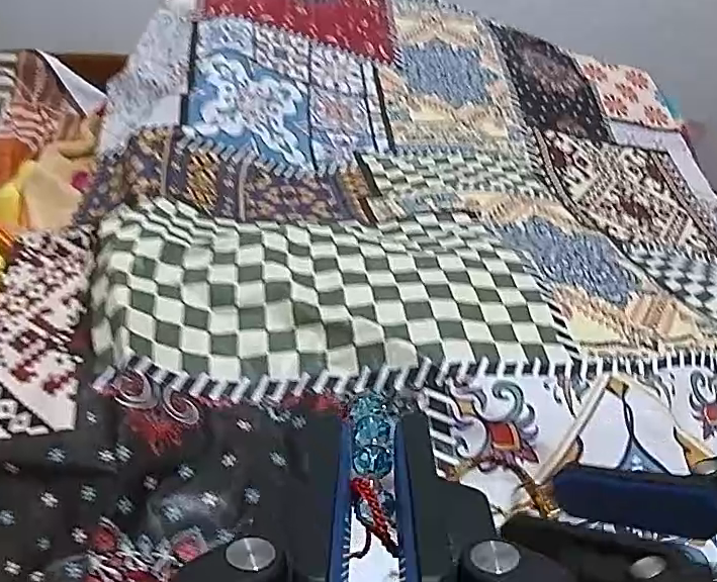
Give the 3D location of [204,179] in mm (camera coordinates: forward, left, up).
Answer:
(511, 131, 94)

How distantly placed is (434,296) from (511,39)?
59.2 centimetres

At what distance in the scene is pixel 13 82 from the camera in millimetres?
822

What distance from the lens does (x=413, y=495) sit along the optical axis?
0.309ft

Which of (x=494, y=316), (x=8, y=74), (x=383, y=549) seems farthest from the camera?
(x=8, y=74)

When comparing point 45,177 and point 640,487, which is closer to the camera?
point 640,487

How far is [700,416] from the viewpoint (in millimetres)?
309

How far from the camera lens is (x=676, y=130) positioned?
78.2 cm

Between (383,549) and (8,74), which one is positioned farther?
(8,74)

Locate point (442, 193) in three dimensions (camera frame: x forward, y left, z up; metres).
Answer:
(0.504, -0.069, 0.080)

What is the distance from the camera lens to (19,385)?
26.4 cm

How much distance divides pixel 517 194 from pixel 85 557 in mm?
438

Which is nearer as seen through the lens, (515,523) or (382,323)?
(515,523)

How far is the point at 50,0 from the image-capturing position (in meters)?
1.315

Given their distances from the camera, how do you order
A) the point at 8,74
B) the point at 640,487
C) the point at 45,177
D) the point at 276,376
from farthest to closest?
the point at 8,74
the point at 45,177
the point at 276,376
the point at 640,487

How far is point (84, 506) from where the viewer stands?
22.8 cm

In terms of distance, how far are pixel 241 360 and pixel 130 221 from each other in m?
0.116

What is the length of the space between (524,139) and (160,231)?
0.475m

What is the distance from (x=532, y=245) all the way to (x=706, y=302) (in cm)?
17.0

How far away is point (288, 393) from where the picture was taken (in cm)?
29.5

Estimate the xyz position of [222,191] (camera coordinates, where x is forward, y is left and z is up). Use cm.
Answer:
(50.1, 11.2, 8.2)

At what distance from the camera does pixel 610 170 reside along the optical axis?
0.690m

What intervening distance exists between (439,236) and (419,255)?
57mm
